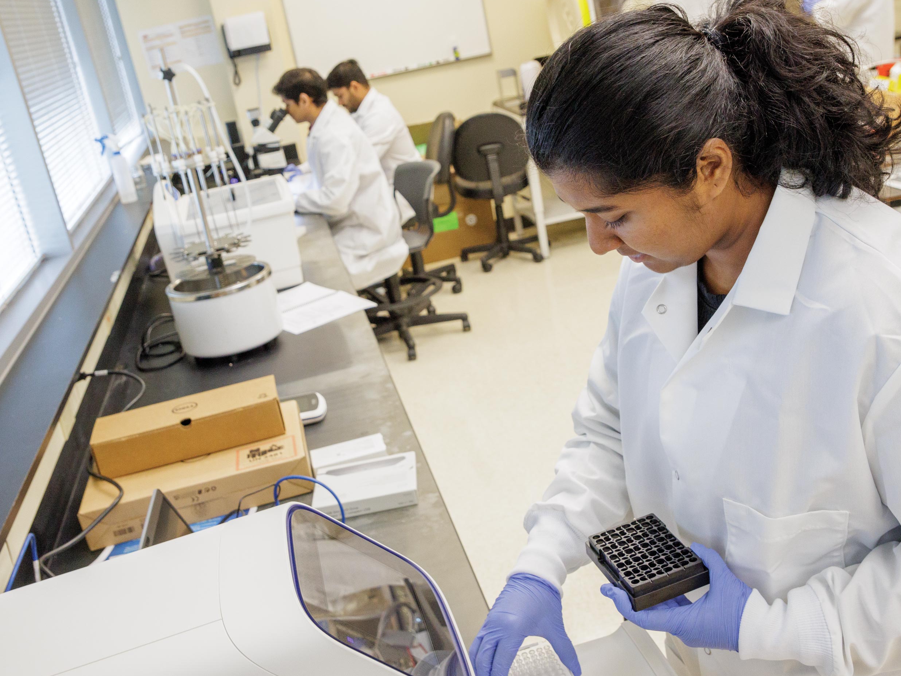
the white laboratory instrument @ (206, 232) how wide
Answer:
0.31 meters
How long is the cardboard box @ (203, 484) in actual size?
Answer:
0.39 meters
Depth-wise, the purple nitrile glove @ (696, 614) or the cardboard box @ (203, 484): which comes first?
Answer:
the purple nitrile glove
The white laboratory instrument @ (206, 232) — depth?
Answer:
2.55 meters
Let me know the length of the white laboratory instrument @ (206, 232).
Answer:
0.67 meters
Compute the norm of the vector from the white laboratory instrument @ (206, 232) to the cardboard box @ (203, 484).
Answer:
0.87 meters
